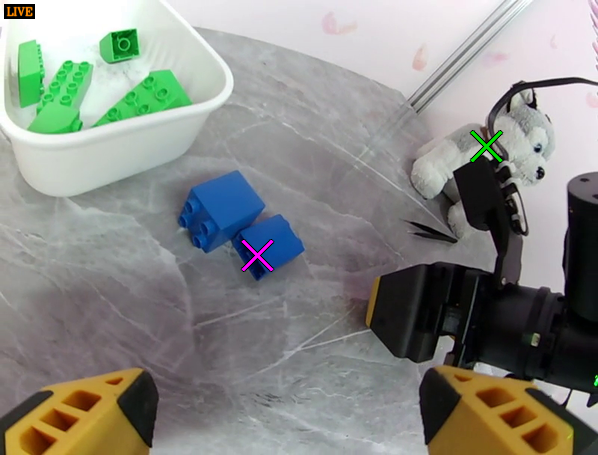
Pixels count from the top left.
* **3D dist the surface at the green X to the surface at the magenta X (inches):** 12.9
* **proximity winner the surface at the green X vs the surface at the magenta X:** surface at the magenta X
